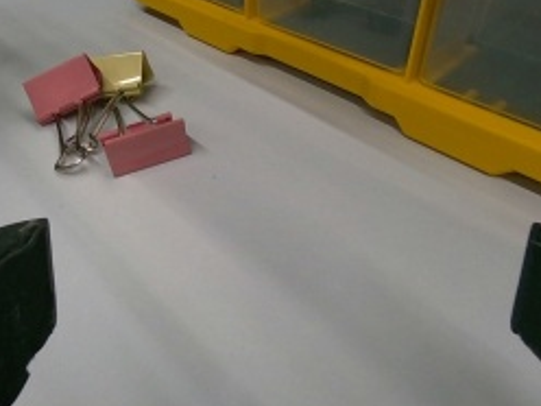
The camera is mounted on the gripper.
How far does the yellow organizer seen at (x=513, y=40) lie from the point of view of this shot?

204 mm

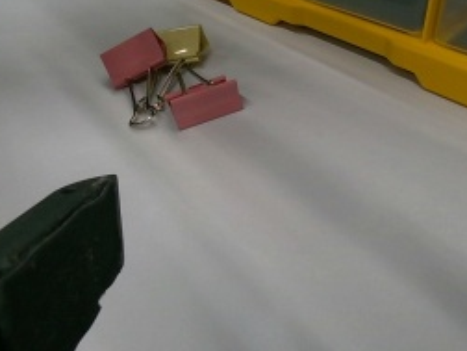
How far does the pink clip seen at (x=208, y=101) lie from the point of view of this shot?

243 mm

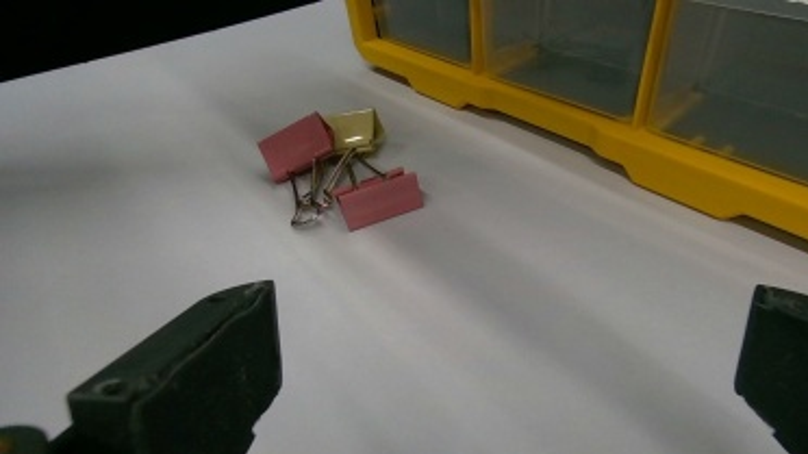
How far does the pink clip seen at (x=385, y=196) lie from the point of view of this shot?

245 mm

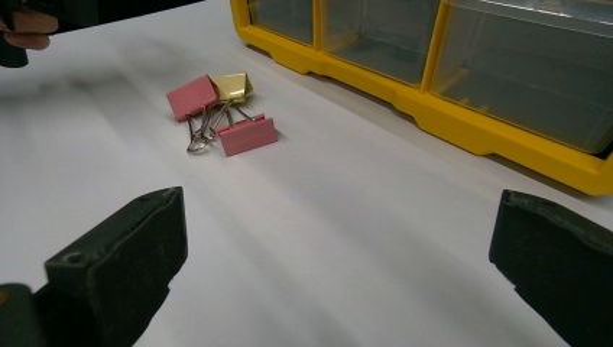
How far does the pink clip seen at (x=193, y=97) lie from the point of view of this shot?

271 mm

